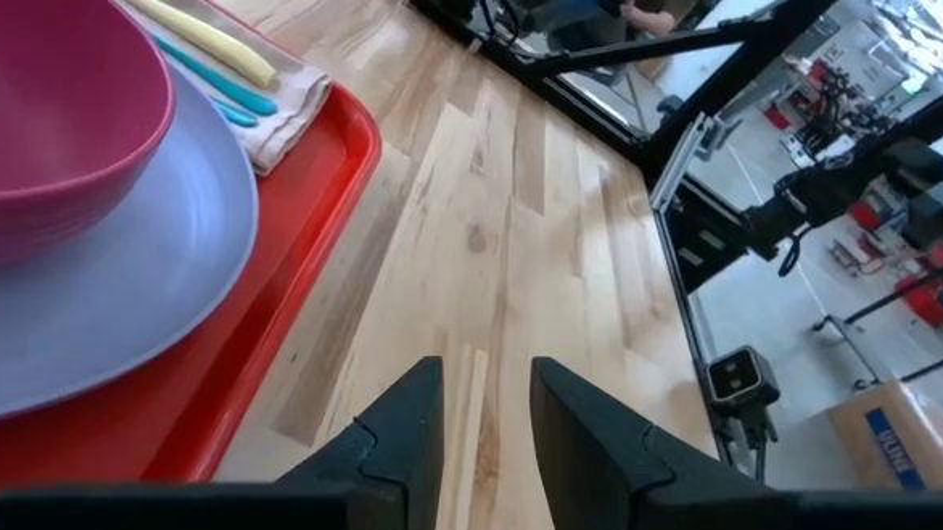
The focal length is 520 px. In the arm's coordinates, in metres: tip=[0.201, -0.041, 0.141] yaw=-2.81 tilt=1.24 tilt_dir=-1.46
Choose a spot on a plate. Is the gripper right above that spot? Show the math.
Plate: pixel (44, 324)
Where the gripper would land: below the picture
Offset right in the picture ≈ -0.113 m
Offset up in the picture ≈ 0.076 m
Picture right, in the arm's axes = (cos(yaw), sin(yaw)) = (cos(-2.81), sin(-2.81)) = (-0.946, -0.326)
Picture up, in the arm's axes = (-sin(yaw), cos(yaw)) = (0.326, -0.946)
Move = offset right · picture right + offset up · picture up = -0.113 · (-0.946, -0.326) + 0.076 · (0.326, -0.946) = (0.132, -0.035) m
New position = tip + move = (0.201, -0.041) + (0.132, -0.035) = (0.333, -0.076) m
Length of the move = √(0.132² + (-0.035)²) = 0.137 m
Lined up (within 0.02 m)? 0.137 ≥ 0.02, so no
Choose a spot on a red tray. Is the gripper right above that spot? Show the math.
Red tray: pixel (144, 429)
Where the gripper would land: below the picture
Offset right in the picture ≈ -0.063 m
Offset up in the picture ≈ 0.048 m
Picture right, in the arm's axes = (cos(yaw), sin(yaw)) = (cos(-2.81), sin(-2.81)) = (-0.946, -0.326)
Picture up, in the arm's axes = (-sin(yaw), cos(yaw)) = (0.326, -0.946)
Move = offset right · picture right + offset up · picture up = -0.063 · (-0.946, -0.326) + 0.048 · (0.326, -0.946) = (0.075, -0.025) m
New position = tip + move = (0.201, -0.041) + (0.075, -0.025) = (0.276, -0.066) m
Length of the move = √(0.075² + (-0.025)²) = 0.079 m
Lined up (within 0.02 m)? 0.079 ≥ 0.02, so no
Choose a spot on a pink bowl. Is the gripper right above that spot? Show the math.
Pink bowl: pixel (50, 94)
Where the gripper would land: below the picture
Offset right in the picture ≈ -0.159 m
Offset up in the picture ≈ 0.163 m
Picture right, in the arm's axes = (cos(yaw), sin(yaw)) = (cos(-2.81), sin(-2.81)) = (-0.946, -0.326)
Picture up, in the arm's axes = (-sin(yaw), cos(yaw)) = (0.326, -0.946)
Move = offset right · picture right + offset up · picture up = -0.159 · (-0.946, -0.326) + 0.163 · (0.326, -0.946) = (0.204, -0.102) m
New position = tip + move = (0.201, -0.041) + (0.204, -0.102) = (0.405, -0.143) m
Length of the move = √(0.204² + (-0.102)²) = 0.228 m
Lined up (within 0.02 m)? 0.228 ≥ 0.02, so no
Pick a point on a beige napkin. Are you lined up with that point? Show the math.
Beige napkin: pixel (301, 86)
Where the gripper would land: below the picture
Offset right in the picture ≈ -0.069 m
Offset up in the picture ≈ 0.319 m
Picture right, in the arm's axes = (cos(yaw), sin(yaw)) = (cos(-2.81), sin(-2.81)) = (-0.946, -0.326)
Picture up, in the arm's axes = (-sin(yaw), cos(yaw)) = (0.326, -0.946)
Move = offset right · picture right + offset up · picture up = -0.069 · (-0.946, -0.326) + 0.319 · (0.326, -0.946) = (0.169, -0.279) m
New position = tip + move = (0.201, -0.041) + (0.169, -0.279) = (0.370, -0.320) m
Length of the move = √(0.169² + (-0.279)²) = 0.326 m
Lined up (within 0.02 m)? 0.326 ≥ 0.02, so no
